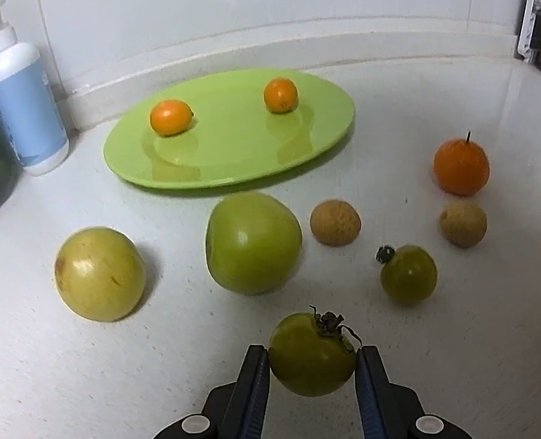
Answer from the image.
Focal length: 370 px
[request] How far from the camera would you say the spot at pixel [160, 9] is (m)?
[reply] The camera is 0.354 m from the spot at pixel [160, 9].
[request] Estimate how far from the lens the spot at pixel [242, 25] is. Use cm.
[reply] Maybe 39.9 cm.
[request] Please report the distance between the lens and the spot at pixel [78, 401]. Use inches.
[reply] It's 5.9 in away.
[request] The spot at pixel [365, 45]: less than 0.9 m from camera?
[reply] Yep.
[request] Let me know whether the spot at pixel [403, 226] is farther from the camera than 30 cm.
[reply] Nope.
